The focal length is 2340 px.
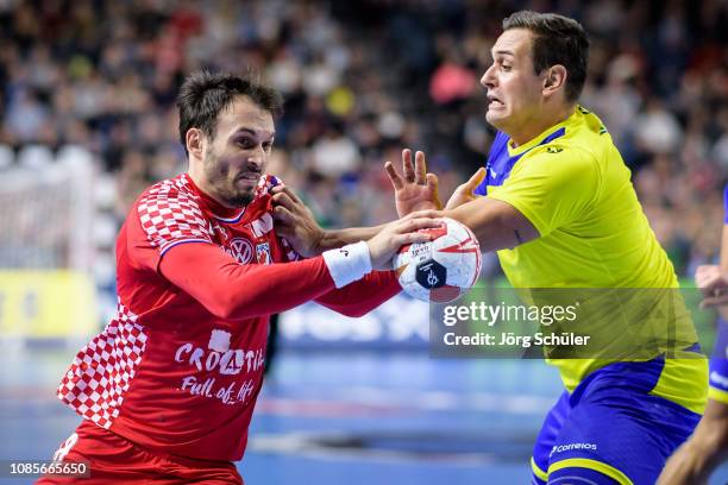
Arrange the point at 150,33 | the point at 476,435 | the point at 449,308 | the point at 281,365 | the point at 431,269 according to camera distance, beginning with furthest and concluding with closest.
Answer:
the point at 150,33 > the point at 281,365 > the point at 476,435 > the point at 449,308 > the point at 431,269

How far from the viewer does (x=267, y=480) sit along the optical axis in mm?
16219

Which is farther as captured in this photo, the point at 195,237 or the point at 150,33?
the point at 150,33

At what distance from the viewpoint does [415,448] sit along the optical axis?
18922mm

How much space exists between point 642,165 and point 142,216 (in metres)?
26.9

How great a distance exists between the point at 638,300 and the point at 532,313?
1.66 feet

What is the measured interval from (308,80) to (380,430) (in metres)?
17.1

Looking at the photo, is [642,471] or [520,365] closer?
[642,471]

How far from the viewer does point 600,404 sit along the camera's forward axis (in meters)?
9.17

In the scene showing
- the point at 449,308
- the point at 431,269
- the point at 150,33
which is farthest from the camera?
the point at 150,33

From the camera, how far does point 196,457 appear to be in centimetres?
898

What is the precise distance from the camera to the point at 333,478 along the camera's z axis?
54.2 ft

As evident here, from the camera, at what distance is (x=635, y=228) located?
945cm

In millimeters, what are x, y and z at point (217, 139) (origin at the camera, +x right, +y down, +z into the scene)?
(-578, -405, 9187)

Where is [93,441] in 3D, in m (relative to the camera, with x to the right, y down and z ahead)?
(-1.03, 0.76, 8.91)

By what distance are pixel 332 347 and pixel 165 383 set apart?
21628 mm

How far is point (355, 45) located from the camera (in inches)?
1574

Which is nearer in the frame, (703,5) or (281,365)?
(281,365)

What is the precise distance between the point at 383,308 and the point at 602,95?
8.36 meters

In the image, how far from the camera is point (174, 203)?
888 cm

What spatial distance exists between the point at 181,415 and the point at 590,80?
2921 centimetres

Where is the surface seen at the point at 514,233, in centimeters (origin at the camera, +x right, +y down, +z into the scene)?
(56, -3, 864)

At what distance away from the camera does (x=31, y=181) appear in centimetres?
3123
